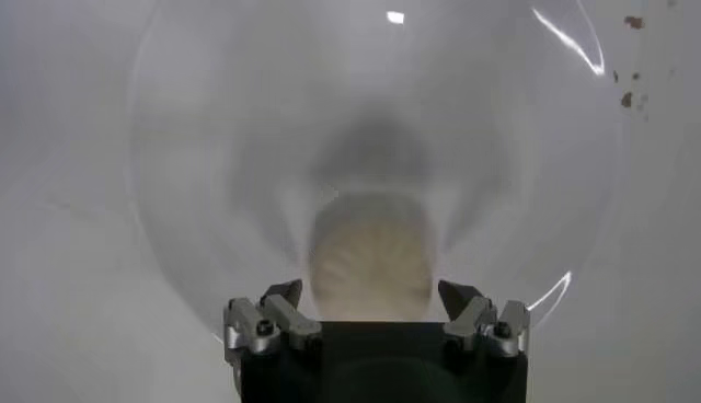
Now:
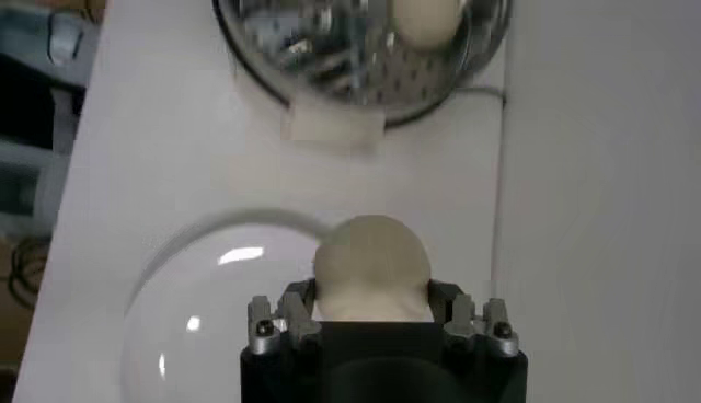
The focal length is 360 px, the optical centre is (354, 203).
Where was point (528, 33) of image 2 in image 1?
out of view
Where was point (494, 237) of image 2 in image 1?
out of view
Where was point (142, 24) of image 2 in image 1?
out of view
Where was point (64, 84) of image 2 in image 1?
out of view
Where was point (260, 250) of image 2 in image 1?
out of view
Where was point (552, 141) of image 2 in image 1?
out of view
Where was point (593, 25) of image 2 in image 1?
out of view
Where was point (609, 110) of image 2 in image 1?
out of view
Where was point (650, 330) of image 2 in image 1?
out of view
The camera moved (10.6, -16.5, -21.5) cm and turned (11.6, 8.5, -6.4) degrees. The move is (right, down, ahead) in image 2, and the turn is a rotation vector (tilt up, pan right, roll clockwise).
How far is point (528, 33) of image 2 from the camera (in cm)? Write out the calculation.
Match in image 1: out of view, so can't triangulate
Depth ≈ 57.3 cm
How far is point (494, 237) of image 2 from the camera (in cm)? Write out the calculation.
Match in image 1: out of view, so can't triangulate
Depth ≈ 56.0 cm
